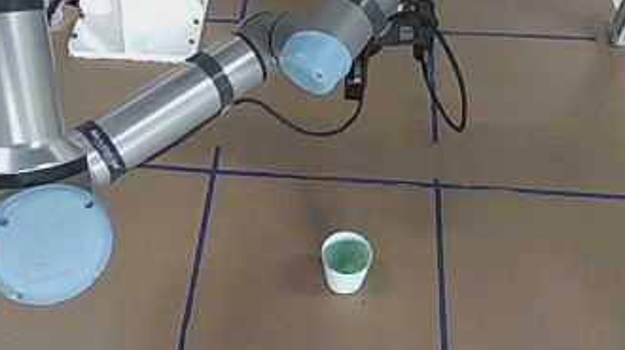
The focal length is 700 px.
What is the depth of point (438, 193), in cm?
123.1
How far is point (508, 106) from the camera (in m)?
1.346
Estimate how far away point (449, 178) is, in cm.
125.4
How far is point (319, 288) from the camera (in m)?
1.118
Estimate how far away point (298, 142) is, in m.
1.294
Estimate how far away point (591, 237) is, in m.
1.179
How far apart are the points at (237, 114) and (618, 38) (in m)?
0.782
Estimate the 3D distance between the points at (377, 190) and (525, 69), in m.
0.436
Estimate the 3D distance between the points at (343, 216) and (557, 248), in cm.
36.0
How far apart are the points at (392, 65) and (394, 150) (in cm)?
21.9
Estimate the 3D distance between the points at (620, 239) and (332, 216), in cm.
48.4
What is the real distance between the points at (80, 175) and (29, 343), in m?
0.536
